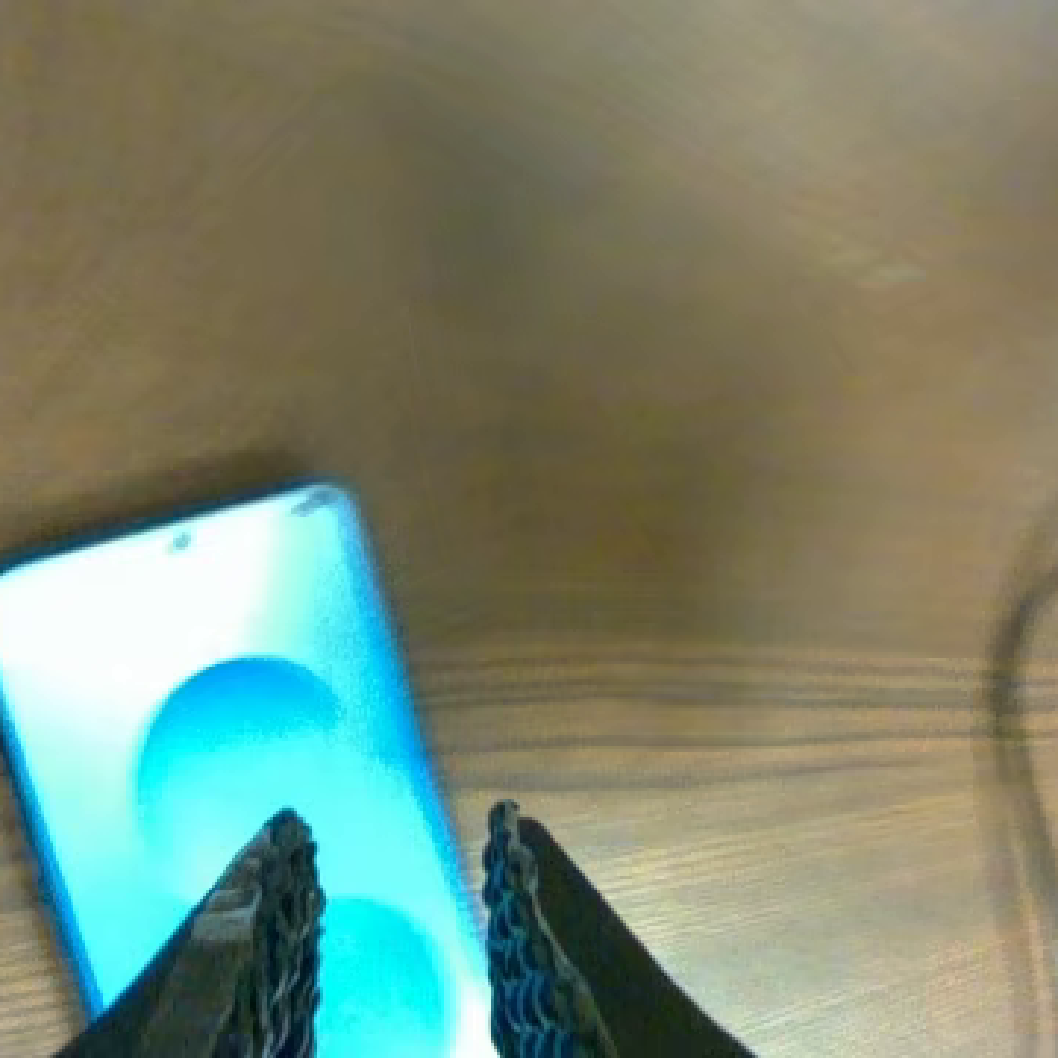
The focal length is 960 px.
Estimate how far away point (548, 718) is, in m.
0.22
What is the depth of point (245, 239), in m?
0.19
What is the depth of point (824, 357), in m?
0.31
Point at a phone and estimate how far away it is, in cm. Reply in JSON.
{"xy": [183, 645], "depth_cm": 16.5}
